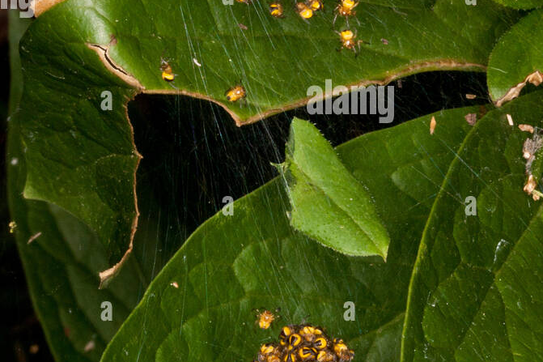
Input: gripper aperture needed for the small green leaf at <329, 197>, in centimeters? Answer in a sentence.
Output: A gripper closing on the small green leaf at <329, 197> needs an opening of about 0.6 cm.
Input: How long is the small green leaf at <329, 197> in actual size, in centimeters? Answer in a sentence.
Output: The physical length of the small green leaf at <329, 197> comes to roughly 1.1 cm.
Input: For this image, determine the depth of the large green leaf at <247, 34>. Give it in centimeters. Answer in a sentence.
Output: The distance from the camera to the large green leaf at <247, 34> comes out to 9.6 cm.
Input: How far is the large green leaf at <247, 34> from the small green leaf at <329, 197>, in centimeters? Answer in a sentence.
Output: The large green leaf at <247, 34> and the small green leaf at <329, 197> sit about 1.6 cm from each other.
